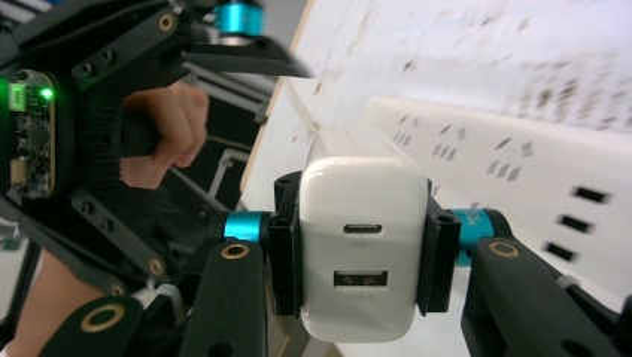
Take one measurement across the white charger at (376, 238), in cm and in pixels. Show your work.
Physical size: about 3.0 cm
Edge pixels: (301, 230), (421, 244)
Size in pixels = sqrt((421 - 301)^2 + (244 - 230)^2) = 121 px
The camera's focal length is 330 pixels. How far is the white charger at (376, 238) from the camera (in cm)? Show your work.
Depth = focal length * physical size / size in pixels = 330 * 3.0 / 121 = 8.2 cm
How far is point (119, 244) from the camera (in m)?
0.124
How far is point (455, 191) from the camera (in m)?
0.195
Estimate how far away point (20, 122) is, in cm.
12.0
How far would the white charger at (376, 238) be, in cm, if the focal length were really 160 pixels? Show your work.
Depth = focal length * physical size / size in pixels = 160 * 3.0 / 121 = 4.0 cm
